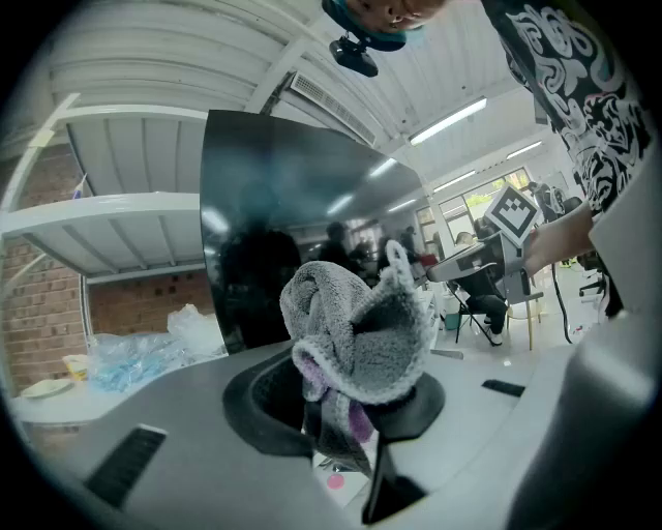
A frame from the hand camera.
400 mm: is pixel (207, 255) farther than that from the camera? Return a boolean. False
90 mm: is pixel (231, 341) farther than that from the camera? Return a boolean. True
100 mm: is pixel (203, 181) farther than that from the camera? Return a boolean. True
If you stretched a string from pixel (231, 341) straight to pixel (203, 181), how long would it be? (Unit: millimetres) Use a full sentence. The vector from pixel (231, 341) to pixel (203, 181) has a length of 299 mm.
